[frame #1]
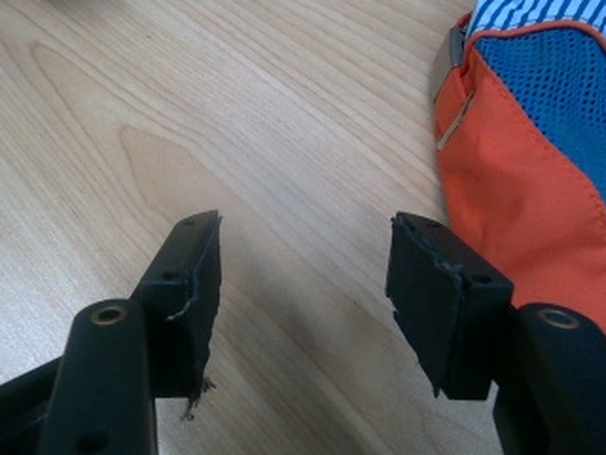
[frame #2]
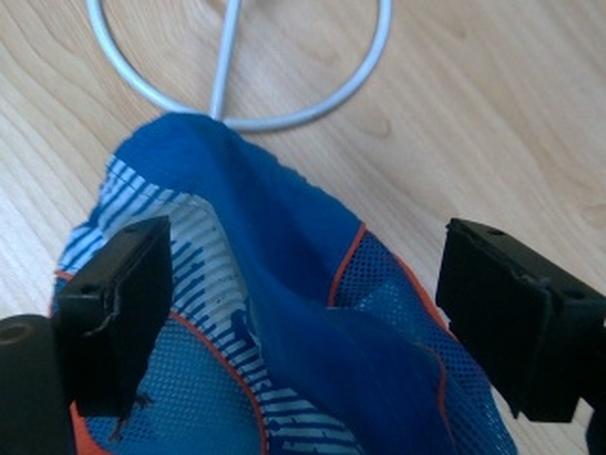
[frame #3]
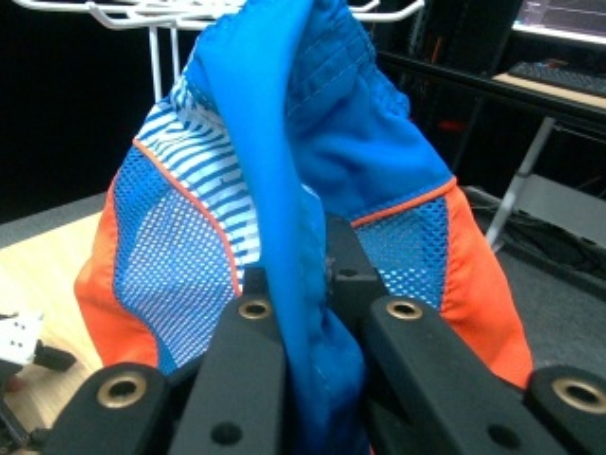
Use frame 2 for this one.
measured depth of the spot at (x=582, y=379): 74mm
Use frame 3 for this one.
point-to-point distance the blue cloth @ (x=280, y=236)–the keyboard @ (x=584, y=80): 1500mm
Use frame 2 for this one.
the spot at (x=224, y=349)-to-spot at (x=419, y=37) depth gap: 78mm
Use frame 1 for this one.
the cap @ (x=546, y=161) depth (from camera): 109mm
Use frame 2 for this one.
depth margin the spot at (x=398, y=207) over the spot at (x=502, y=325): 108mm
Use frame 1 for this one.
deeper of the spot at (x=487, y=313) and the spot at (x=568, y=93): the spot at (x=568, y=93)
